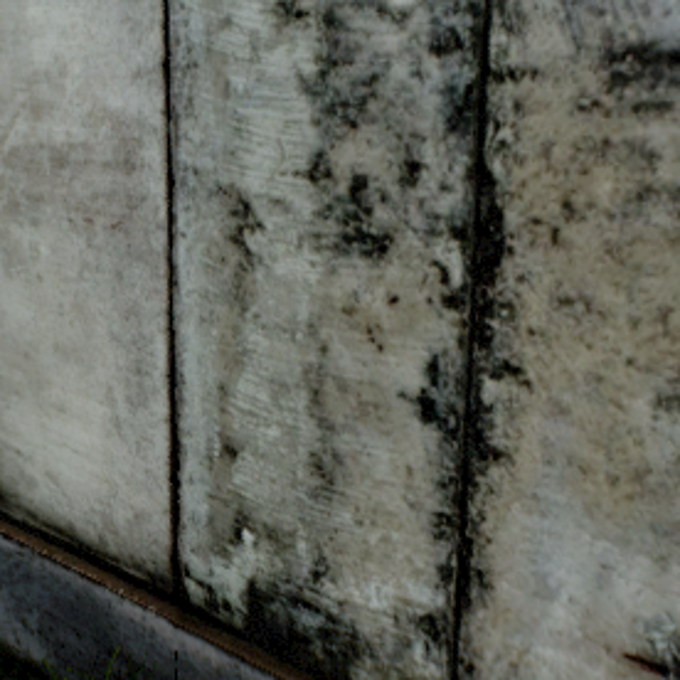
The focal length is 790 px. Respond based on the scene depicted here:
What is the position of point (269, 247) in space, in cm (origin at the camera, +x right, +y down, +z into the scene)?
(-23, -32, 263)

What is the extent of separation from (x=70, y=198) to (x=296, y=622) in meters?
1.83

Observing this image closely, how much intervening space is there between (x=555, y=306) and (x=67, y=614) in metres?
2.74

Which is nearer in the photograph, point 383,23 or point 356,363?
point 383,23

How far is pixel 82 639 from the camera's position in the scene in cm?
372

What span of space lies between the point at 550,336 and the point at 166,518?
1.83 metres

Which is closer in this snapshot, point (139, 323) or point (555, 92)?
point (555, 92)

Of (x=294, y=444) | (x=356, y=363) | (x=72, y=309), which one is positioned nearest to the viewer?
(x=356, y=363)

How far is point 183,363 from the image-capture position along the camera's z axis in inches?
118

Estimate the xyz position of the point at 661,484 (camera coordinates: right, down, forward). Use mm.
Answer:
(832, 363, 2031)

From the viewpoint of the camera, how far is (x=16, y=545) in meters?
3.89

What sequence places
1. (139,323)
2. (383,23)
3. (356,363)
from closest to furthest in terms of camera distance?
(383,23), (356,363), (139,323)

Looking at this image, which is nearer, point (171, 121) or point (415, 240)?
point (415, 240)

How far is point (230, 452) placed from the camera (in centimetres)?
296

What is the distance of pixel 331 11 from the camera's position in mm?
2278

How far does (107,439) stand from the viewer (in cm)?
338

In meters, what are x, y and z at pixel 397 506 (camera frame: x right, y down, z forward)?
(0.19, 0.51, 2.56)

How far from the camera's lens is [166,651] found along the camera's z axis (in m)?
3.38

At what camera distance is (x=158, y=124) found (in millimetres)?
2811

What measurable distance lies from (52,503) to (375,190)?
2254 mm

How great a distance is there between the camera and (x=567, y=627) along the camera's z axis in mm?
2296

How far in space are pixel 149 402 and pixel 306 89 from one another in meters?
1.42

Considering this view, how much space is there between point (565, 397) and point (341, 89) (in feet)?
3.66
